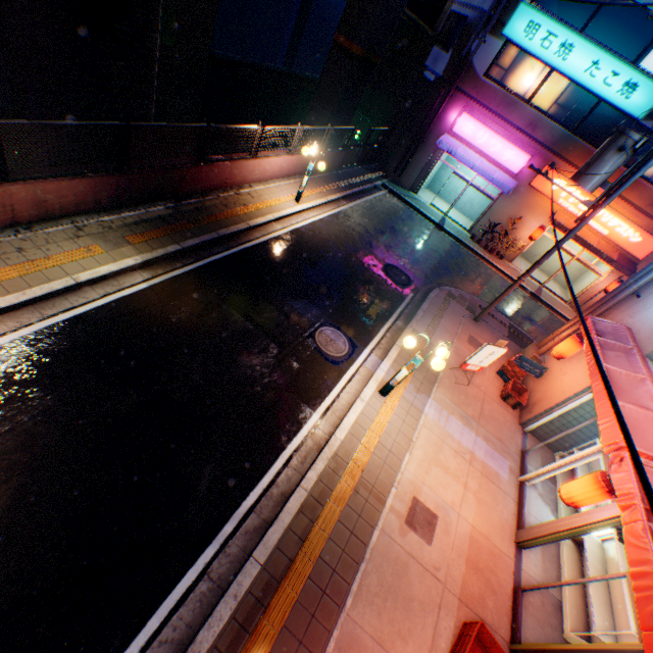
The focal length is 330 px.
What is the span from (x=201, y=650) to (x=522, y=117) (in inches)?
917

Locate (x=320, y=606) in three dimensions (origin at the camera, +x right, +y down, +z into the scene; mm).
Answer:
(-88, 4376, 5102)

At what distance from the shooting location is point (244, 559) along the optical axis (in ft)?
17.2

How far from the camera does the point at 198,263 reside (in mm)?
9164

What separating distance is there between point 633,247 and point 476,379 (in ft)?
47.1

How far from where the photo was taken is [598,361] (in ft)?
8.70

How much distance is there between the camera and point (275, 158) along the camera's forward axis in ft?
43.3

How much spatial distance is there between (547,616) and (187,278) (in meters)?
11.0

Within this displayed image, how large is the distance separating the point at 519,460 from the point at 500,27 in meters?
20.0

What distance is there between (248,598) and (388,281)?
1081 cm

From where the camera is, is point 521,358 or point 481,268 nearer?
point 521,358

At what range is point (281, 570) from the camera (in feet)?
17.0

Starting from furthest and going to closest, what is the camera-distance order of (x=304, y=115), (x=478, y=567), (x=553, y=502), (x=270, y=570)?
(x=304, y=115)
(x=553, y=502)
(x=478, y=567)
(x=270, y=570)

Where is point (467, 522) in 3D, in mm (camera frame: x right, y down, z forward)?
(3121, 4338, 7211)

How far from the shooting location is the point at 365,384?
888 centimetres

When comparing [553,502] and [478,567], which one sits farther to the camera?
[553,502]

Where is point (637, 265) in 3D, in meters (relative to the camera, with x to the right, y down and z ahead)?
(16.77, -3.28, 17.62)

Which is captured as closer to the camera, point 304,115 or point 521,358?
point 521,358

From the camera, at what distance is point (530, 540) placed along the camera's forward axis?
23.4ft

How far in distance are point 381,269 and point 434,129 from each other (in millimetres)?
11792

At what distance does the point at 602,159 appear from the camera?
9.34 metres

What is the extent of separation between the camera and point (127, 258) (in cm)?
793

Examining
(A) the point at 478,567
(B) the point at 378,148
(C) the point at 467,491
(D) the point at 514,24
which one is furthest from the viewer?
(B) the point at 378,148
